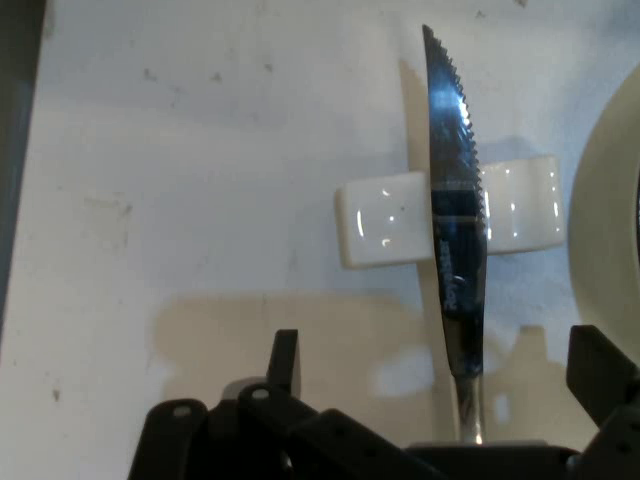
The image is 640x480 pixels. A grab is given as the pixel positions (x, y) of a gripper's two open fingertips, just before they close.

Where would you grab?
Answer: [[324, 244], [562, 157]]

